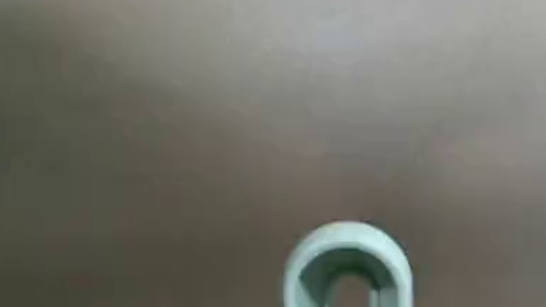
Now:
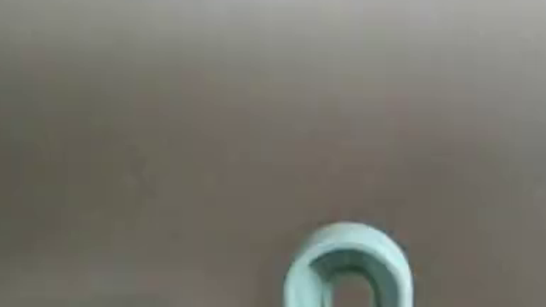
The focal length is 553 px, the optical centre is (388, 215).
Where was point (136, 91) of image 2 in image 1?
[374, 153]
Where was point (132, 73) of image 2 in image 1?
[370, 137]
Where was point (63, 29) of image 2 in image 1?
[309, 104]
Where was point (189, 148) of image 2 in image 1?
[424, 202]
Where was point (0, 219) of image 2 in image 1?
[243, 282]
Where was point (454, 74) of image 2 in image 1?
out of view
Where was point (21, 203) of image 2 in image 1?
[264, 266]
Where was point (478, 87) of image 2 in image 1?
out of view
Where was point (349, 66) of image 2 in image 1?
out of view
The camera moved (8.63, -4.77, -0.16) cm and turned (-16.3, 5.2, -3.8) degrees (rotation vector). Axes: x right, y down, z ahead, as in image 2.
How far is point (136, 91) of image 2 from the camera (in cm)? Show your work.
Match in image 1: (374, 153)
Lens distortion: small
Without the rotation = (374, 153) rotated by (16.3, -5.2, 3.8) degrees = (330, -20)
Disparity in x = 330 - 136 = 194 px
Pixels from centre = 330 - 388 = -58 px
Depth = (focal length * move right - pixels from centre * move ahead) / disparity = (553 * 8.63 - (-58) * (-0.16)) / 194 = (4772.39 - 9.28) / 194 = 4763.11 / 194 = 24.6 cm
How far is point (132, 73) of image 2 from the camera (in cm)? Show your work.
Match in image 1: (370, 137)
Lens distortion: small
Without the rotation = (370, 137) rotated by (16.3, -5.2, 3.8) degrees = (327, -39)
Disparity in x = 327 - 132 = 195 px
Pixels from centre = 327 - 388 = -61 px
Depth = (focal length * move right - pixels from centre * move ahead) / disparity = (553 * 8.63 - (-61) * (-0.16)) / 195 = (4772.39 - 9.76) / 195 = 4762.63 / 195 = 24.4 cm
